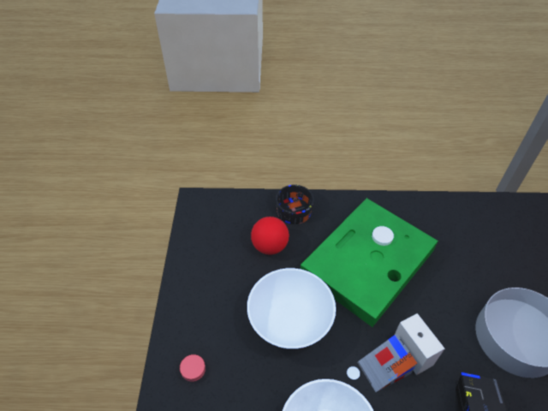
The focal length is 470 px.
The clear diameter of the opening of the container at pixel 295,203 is 6.6 centimeters.
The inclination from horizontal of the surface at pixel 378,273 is 0 degrees.
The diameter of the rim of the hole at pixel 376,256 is 2.4 centimeters.
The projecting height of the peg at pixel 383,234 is 0.8 centimeters.
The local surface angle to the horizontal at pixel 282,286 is 50 degrees.
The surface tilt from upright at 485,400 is 66 degrees.
